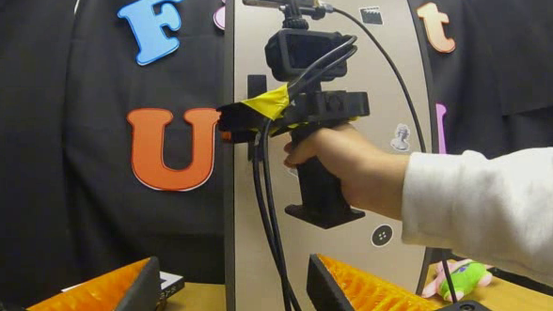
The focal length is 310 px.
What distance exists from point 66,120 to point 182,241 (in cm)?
59.8

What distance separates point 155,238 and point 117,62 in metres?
0.691

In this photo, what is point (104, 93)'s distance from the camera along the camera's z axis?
0.863m

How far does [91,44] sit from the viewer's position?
86.4 cm

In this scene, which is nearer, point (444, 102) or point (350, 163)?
point (350, 163)

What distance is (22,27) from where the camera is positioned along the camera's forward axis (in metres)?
0.614

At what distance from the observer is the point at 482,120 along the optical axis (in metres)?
1.068

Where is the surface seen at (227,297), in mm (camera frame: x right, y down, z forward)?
(-77, 283, 467)

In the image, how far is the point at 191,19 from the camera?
3.157ft

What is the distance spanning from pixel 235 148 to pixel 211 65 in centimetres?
59.6

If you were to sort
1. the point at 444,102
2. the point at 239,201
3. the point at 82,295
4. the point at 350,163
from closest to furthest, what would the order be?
1. the point at 82,295
2. the point at 350,163
3. the point at 239,201
4. the point at 444,102

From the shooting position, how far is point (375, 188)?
10.27 inches

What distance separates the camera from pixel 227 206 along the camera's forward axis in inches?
18.11

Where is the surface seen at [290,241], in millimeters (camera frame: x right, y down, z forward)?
(25, 161, 482)

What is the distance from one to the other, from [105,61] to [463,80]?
1.428 metres

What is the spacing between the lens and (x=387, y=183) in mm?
253

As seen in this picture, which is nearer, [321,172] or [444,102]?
[321,172]

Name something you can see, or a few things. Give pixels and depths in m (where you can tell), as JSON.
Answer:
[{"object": "green plush toy", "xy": [461, 278], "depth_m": 0.594}, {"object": "small flat box", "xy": [165, 283]}, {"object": "tall beige cabinet", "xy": [382, 65], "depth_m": 0.512}]
